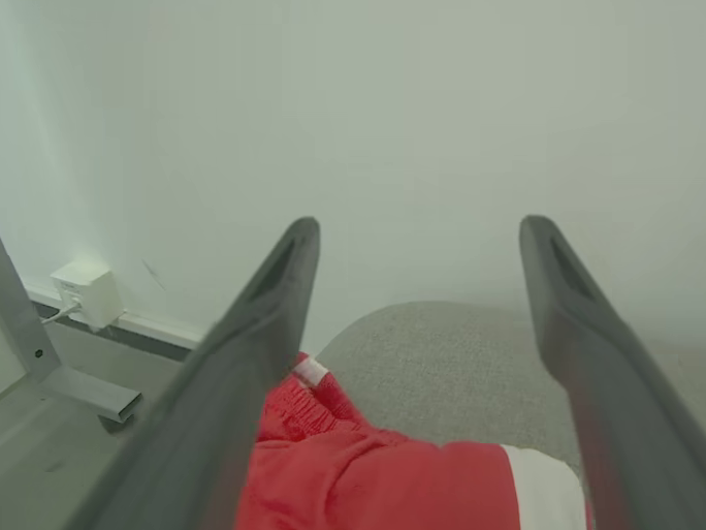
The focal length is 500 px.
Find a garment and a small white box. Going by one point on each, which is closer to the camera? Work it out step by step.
Garment: at (365, 498), depth ≈ 20.6 cm
Small white box: at (86, 283), depth ≈ 77.9 cm
Comparison: 20.6 < 77.9
Closer: garment
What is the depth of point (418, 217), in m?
0.542
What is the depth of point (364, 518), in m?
0.201
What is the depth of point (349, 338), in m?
0.398
